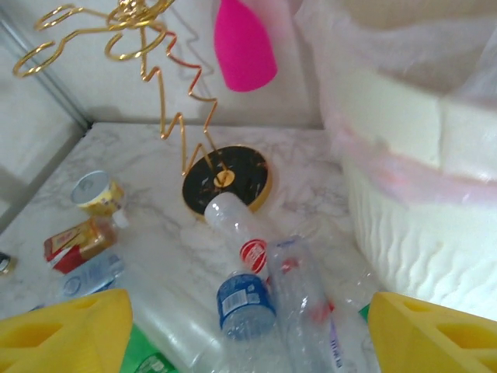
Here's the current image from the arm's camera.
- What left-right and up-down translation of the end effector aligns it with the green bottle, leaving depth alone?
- left by 117 mm, down by 237 mm
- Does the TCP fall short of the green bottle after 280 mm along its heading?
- nope
